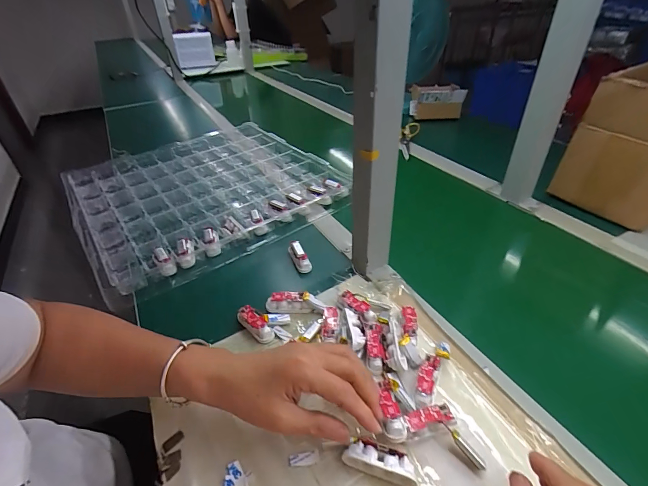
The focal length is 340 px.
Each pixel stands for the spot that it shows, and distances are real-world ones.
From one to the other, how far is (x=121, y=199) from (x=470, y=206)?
73.0 cm

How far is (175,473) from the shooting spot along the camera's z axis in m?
0.303

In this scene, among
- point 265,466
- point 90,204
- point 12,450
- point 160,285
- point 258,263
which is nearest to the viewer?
point 12,450

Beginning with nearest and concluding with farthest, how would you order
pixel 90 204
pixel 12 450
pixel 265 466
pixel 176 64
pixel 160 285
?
pixel 12 450
pixel 265 466
pixel 160 285
pixel 90 204
pixel 176 64

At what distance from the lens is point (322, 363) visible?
28.9 cm

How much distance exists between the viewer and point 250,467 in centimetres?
30.3

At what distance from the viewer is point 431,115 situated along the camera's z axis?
1.006 metres

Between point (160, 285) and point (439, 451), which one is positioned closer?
point (439, 451)

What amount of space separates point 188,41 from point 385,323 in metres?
2.066

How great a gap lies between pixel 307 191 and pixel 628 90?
20.16 inches

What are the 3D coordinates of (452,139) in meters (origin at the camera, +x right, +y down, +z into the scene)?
(0.408, -0.327, 1.075)

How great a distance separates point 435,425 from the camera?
31.9 centimetres

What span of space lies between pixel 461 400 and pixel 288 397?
0.183 metres

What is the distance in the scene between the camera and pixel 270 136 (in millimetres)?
861

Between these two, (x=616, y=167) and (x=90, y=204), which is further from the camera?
(x=90, y=204)

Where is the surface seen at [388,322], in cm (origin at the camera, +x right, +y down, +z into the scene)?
(7.6, 9.4, 39.9)

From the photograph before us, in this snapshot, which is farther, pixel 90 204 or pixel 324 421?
pixel 90 204

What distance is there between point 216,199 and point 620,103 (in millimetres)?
685

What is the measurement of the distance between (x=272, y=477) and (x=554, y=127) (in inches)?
25.34

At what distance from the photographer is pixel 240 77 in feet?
5.632

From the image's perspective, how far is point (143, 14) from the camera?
1.681 m

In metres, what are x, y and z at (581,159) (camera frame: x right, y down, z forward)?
(0.437, -0.142, 0.575)

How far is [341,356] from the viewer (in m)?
0.307
